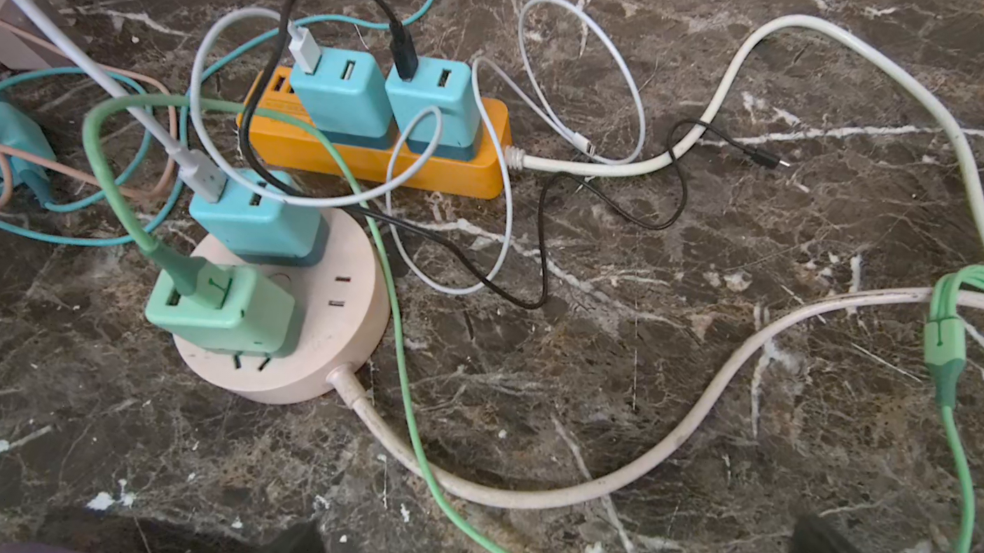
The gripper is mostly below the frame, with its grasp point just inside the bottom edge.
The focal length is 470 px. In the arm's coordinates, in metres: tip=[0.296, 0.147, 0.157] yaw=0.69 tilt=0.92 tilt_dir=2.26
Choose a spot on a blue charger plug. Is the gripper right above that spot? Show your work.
Blue charger plug: pixel (5, 113)
Going straight down, the gripper lands at: (552, 529)
Error right in the image ~ -0.328 m
Error up in the image ~ 0.211 m
Image right, in the arm's axes = (cos(yaw), sin(yaw)) = (cos(0.69), sin(0.69)) = (0.771, 0.637)
Image up, in the arm's axes = (-sin(yaw), cos(yaw)) = (-0.637, 0.771)
Move = error right * image right + error up * image up = -0.328 * (0.771, 0.637) + 0.211 * (-0.637, 0.771) = (-0.387, -0.046) m
Goal = tip + move = (0.296, 0.147) + (-0.387, -0.046) = (-0.091, 0.101) m
Distance to move = sqrt((-0.387)**2 + (-0.046)**2) = 0.390 m
Lined up (within 0.02 m)? 0.390 >= 0.02, so no
